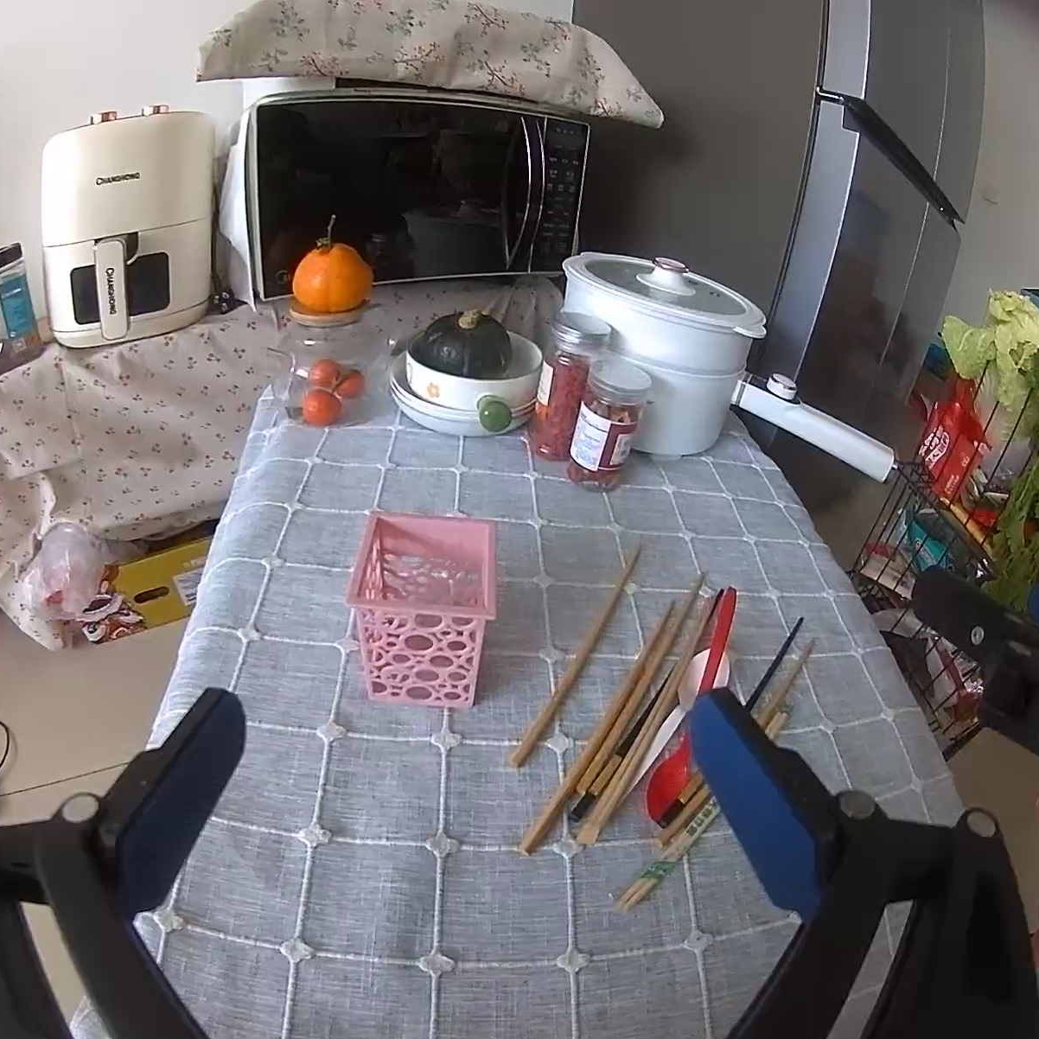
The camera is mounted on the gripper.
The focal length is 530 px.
(1) Starting at the camera, which would the arm touch after the longer straight move, the green squash located at (467,345) or the red spoon located at (668,778)?
Solution: the green squash
(2) To get the green squash located at (467,345) sliding toward the red spoon located at (668,778), which side of it do I hit, right or left, camera view?
Solution: left
(3) If a card slides sideways across the lens and the green squash located at (467,345) is still visible after the red spoon located at (668,778) is hidden, which side did the card come from, right or left?
Solution: right
(4) Which would a lidar pulse from the camera bounce back from later: the green squash located at (467,345) or the red spoon located at (668,778)?
Solution: the green squash
